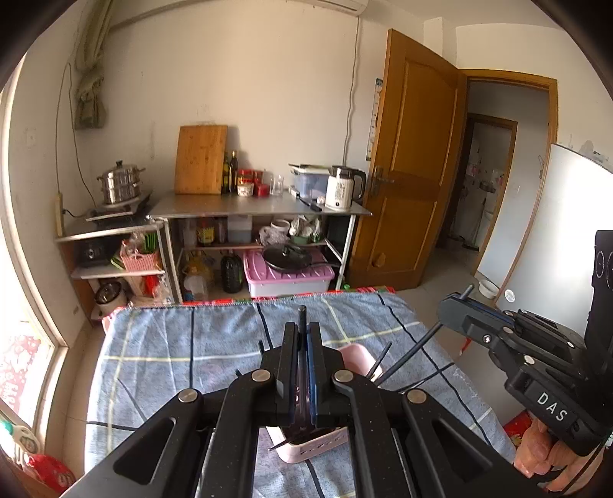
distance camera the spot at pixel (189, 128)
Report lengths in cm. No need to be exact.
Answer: The camera sees the spot at pixel (189, 128) at a depth of 112 cm.
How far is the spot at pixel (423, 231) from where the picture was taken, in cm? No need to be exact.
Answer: From the lens, the spot at pixel (423, 231) is about 166 cm away.
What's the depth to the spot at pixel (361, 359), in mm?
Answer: The estimated depth of the spot at pixel (361, 359) from the camera is 311 mm.
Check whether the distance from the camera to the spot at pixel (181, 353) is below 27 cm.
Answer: No.
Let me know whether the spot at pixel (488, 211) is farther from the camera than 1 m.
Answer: Yes.
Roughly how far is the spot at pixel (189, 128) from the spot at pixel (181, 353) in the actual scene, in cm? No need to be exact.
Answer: From the spot at pixel (189, 128) to the spot at pixel (181, 353) it is 132 cm.
